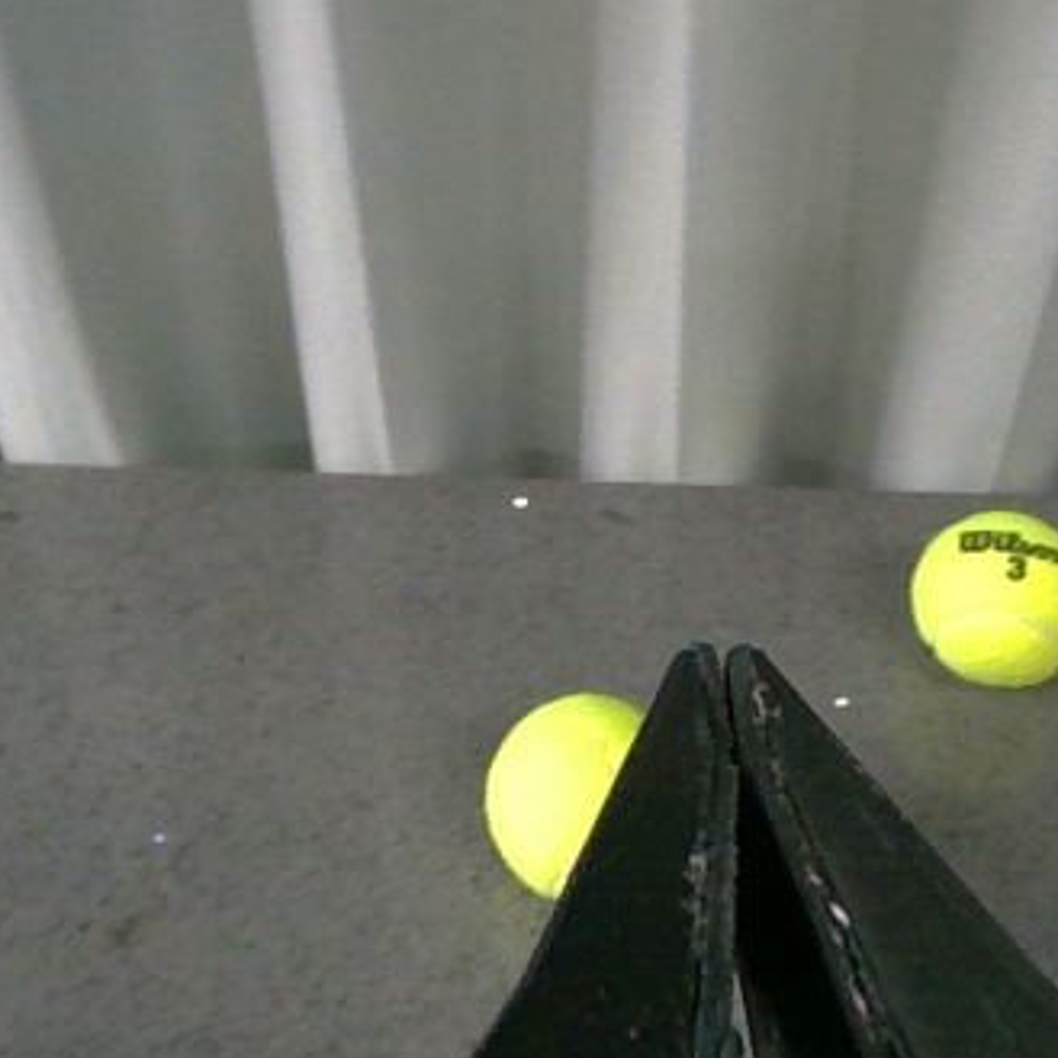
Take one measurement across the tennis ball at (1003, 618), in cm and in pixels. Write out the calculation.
Physical span ≈ 6.8 cm
Opposite edges: (1003, 512), (1003, 686)
Span in pixels = 686 - 512 = 174 px
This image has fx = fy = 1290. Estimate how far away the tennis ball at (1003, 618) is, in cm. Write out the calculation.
Distance = focal length * physical span / span in pixels = 1290 * 6.8 / 174 = 50.4 cm
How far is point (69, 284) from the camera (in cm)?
56.6
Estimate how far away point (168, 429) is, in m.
0.638
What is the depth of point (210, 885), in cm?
42.9
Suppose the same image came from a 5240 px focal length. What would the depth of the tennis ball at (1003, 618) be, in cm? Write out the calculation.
Distance = focal length * physical span / span in pixels = 5240 * 6.8 / 174 = 204.8 cm
